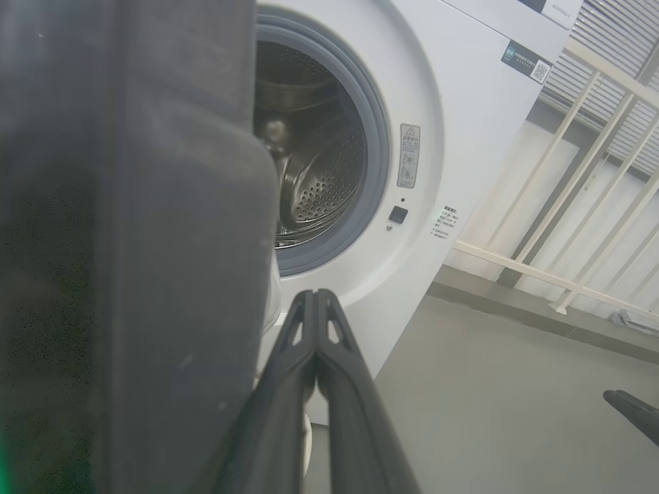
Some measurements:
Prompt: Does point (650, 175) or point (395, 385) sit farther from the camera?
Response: Point (650, 175) is more distant.

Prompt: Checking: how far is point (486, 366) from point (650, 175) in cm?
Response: I'd say 101.9 centimeters.

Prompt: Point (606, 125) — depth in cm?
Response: Roughly 119.0 centimeters from the viewpoint.

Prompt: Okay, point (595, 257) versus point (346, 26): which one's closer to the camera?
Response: I'd say point (346, 26).

